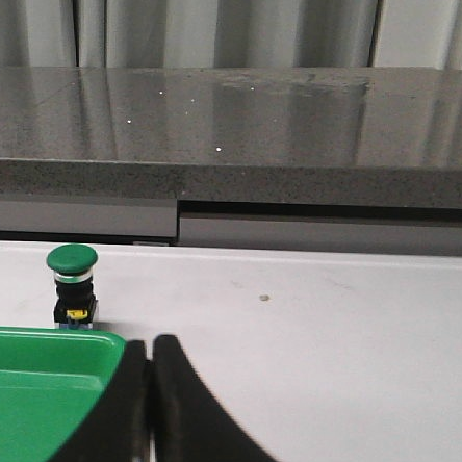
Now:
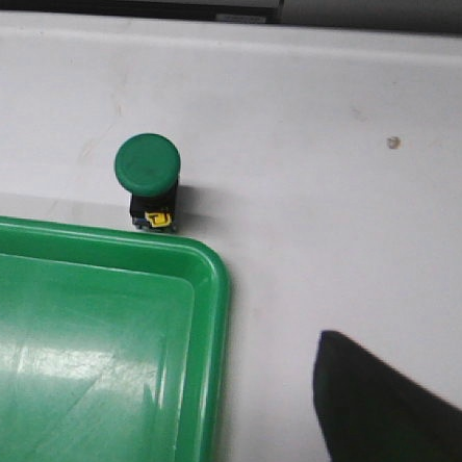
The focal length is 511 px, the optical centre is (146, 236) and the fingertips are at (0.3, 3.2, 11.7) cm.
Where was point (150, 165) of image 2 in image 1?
[74, 255]
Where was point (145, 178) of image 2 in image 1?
[68, 260]
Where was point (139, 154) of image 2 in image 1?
[66, 250]
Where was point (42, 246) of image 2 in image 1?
out of view
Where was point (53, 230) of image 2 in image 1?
out of view
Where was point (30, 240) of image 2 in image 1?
out of view
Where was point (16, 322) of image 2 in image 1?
out of view
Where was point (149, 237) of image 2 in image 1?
[65, 331]
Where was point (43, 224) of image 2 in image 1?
out of view
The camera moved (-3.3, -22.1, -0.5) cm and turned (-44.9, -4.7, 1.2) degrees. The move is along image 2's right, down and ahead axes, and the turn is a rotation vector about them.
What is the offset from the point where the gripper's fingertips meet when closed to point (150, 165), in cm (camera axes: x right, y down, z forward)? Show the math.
Match in image 1: (74, 255)
Lens distortion: small
Corrected for the turn = (74, 255) rotated by (44.9, 4.7, -1.2) degrees = (96, -232)
Disparity in y = -232 - 165 = -397 px
Pixels from centre = -232 - 236 = -468 px
Depth = (focal length * move down - pixels from centre * move ahead) / disparity = (511 * (-22.1) - (-468) * (-0.5)) / (-397) = (-11293.1 - 234) / (-397) = -11527.1 / (-397) = 29.0 cm
Right of the camera = (x - centre x) * depth / focal length = (150 - 146) * 29.0 / 511 = 0.2 cm
Down from the camera = (y - centre y) * depth / focal length = (165 - 236) * 29.0 / 511 = -4.0 cm
From the fingertips = (right, down, depth) - fingertips = (0.2, -4.0, 29.0) - (0.3, 3.2, 11.7) = (-0.1, -7.2, 17.3) cm
Between the fingers? no
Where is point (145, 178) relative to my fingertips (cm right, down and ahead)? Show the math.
Match in image 1: (68, 260)
Lens distortion: small
Corrected for the turn = (68, 260) rotated by (44.9, 4.7, -1.2) degrees = (89, -223)
Disparity in y = -223 - 178 = -401 px
Pixels from centre = -223 - 236 = -459 px
Depth = (focal length * move down - pixels from centre * move ahead) / disparity = (511 * (-22.1) - (-459) * (-0.5)) / (-401) = (-11293.1 - 229.5) / (-401) = -11522.6 / (-401) = 28.7 cm
Right of the camera = (x - centre x) * depth / focal length = (145 - 146) * 28.7 / 511 = -0.1 cm
Down from the camera = (y - centre y) * depth / focal length = (178 - 236) * 28.7 / 511 = -3.3 cm
From the fingertips = (right, down, depth) - fingertips = (-0.1, -3.3, 28.7) - (0.3, 3.2, 11.7) = (-0.4, -6.5, 17.0) cm
Between the fingers? no
